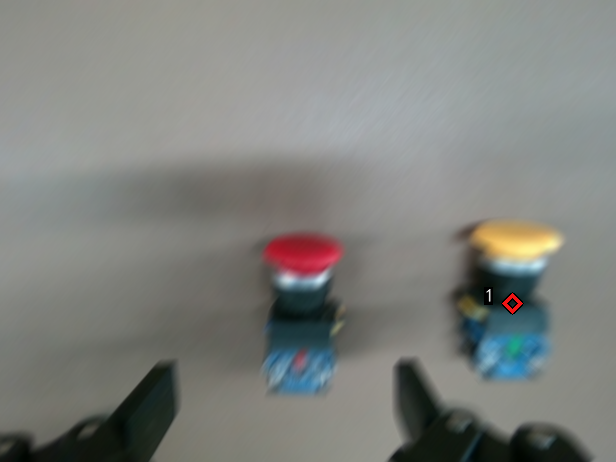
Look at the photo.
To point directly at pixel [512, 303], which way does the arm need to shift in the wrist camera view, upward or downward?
up

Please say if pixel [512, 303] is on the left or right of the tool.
right

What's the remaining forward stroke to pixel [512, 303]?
0.025 m

